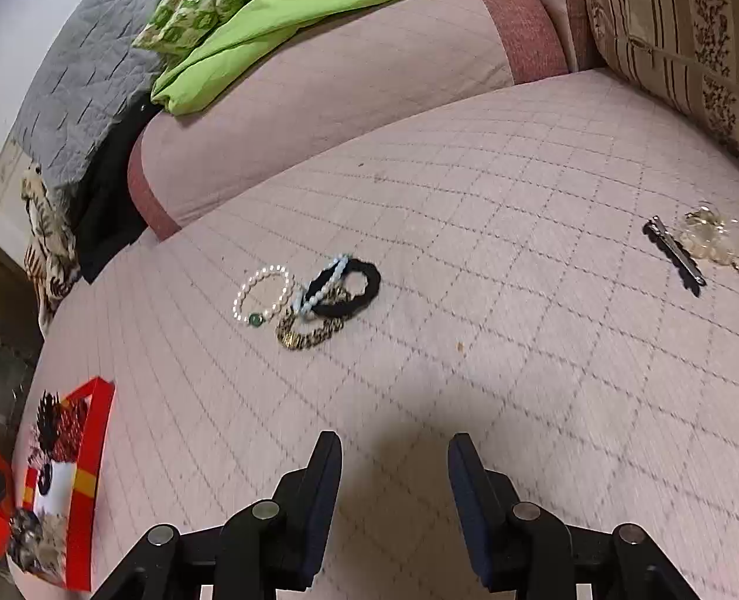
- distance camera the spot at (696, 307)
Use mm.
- 146 millimeters.
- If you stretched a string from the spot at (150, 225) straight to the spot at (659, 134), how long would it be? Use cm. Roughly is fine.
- 82 centimeters.
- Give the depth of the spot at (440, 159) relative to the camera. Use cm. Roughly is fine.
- 34 centimeters.
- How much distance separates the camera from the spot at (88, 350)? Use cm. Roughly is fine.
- 49 centimeters.
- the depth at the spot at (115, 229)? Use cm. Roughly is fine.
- 67 centimeters.
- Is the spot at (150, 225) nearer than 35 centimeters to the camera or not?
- No.
